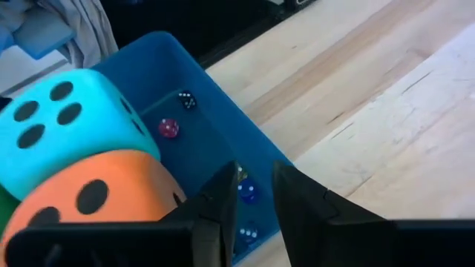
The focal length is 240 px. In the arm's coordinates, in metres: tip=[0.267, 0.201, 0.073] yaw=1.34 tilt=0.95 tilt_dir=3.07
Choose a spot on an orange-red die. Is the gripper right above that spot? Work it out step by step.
Orange-red die: at (96, 200)
Where the gripper would land: (273, 217)
Error right in the picture ≈ -0.079 m
Error up in the picture ≈ -0.009 m, ignoring height (the point only appears above the landing spot because of the viewpoint)
Picture right, in the arm's axes = (cos(yaw), sin(yaw)) = (cos(1.34), sin(1.34)) = (0.229, 0.973)
Picture up, in the arm's axes = (-sin(yaw), cos(yaw)) = (-0.973, 0.229)
Move = error right * picture right + error up * picture up = -0.079 * (0.229, 0.973) + (-0.009) * (-0.973, 0.229) = (-0.009, -0.079) m
Goal = tip + move = (0.267, 0.201) + (-0.009, -0.079) = (0.258, 0.122) m
Length of the move = sqrt((-0.009)^2 + (-0.079)^2) = 0.080 m
Lined up (within 0.02 m)? 0.080 >= 0.02, so no
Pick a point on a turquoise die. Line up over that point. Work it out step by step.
Turquoise die: at (67, 126)
Where the gripper would land: (273, 217)
Error right in the picture ≈ -0.114 m
Error up in the picture ≈ 0.037 m
Picture right, in the arm's axes = (cos(yaw), sin(yaw)) = (cos(1.34), sin(1.34)) = (0.229, 0.973)
Picture up, in the arm's axes = (-sin(yaw), cos(yaw)) = (-0.973, 0.229)
Move = error right * picture right + error up * picture up = -0.114 * (0.229, 0.973) + 0.037 * (-0.973, 0.229) = (-0.062, -0.102) m
Goal = tip + move = (0.267, 0.201) + (-0.062, -0.102) = (0.205, 0.099) m
Length of the move = sqrt((-0.062)^2 + (-0.102)^2) = 0.119 m
Lined up before the move (within 0.02 m)? 0.119 >= 0.02, so no
